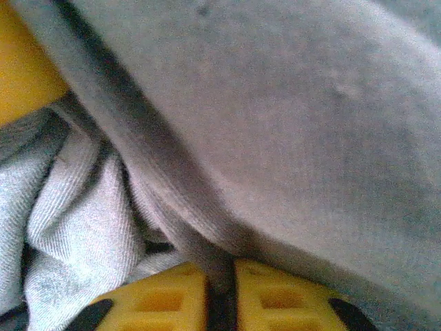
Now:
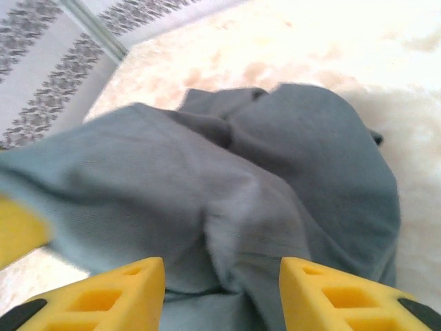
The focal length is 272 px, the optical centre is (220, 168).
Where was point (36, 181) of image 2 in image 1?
moved
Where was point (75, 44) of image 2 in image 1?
out of view
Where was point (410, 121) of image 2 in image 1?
out of view
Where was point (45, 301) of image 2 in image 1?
on the gripper
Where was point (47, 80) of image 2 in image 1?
out of view
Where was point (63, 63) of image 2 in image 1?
out of view
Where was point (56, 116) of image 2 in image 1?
out of view
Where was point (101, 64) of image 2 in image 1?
out of view
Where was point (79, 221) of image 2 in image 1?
moved
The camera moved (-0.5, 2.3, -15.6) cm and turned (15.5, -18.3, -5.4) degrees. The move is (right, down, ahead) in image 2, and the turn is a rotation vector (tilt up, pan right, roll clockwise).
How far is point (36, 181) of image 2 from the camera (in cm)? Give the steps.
In image 1: it moved, so can't triangulate
Estimated depth ≈ 10.6 cm
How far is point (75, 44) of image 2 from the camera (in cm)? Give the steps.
In image 1: out of view, so can't triangulate
Estimated depth ≈ 72.4 cm
